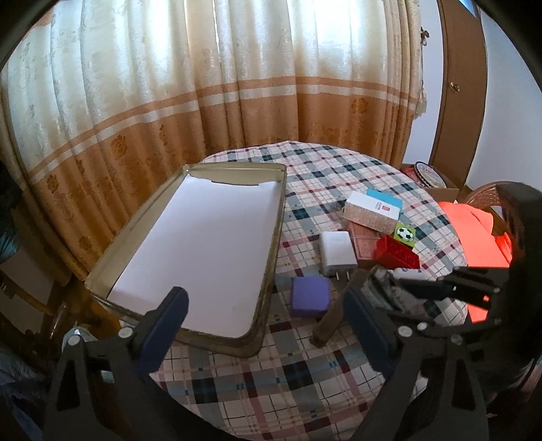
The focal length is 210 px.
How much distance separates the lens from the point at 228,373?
0.489 feet

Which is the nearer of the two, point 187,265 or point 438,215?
point 187,265

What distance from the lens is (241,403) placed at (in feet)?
0.420

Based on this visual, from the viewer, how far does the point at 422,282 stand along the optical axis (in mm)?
141

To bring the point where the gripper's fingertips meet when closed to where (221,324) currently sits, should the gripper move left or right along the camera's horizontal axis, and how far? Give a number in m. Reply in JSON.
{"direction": "left", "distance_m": 0.042}

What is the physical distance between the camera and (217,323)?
181mm

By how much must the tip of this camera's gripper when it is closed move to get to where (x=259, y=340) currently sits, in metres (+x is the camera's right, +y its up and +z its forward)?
(-0.005, -0.055, 0.025)

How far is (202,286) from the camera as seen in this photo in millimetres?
214

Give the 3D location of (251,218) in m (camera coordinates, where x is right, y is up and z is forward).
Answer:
(-0.020, 0.019, 0.296)

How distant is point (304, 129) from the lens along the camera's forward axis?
2.235 feet

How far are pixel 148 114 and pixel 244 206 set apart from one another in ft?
1.605

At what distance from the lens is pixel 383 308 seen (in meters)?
0.134

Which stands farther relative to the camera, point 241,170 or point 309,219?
point 241,170

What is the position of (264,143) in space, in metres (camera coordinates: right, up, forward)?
(-0.002, 0.303, 0.667)

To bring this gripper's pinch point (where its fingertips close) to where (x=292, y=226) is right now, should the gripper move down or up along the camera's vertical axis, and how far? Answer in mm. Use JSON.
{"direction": "up", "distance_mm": 42}

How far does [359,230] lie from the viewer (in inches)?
10.05

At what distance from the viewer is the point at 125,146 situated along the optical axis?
0.574 metres

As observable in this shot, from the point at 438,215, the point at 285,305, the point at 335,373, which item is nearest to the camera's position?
the point at 335,373

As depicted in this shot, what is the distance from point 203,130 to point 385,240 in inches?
25.01

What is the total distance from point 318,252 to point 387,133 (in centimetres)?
78.6

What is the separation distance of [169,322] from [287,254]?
191mm

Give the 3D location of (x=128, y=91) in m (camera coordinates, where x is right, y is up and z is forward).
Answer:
(-0.476, 0.487, 0.476)

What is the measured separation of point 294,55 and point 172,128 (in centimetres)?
48.7

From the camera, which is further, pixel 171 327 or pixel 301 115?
pixel 301 115

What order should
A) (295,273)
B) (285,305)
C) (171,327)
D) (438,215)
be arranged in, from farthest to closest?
(438,215)
(295,273)
(285,305)
(171,327)

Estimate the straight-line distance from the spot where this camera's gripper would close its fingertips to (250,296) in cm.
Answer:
8.1

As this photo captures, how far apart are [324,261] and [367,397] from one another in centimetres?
15.6
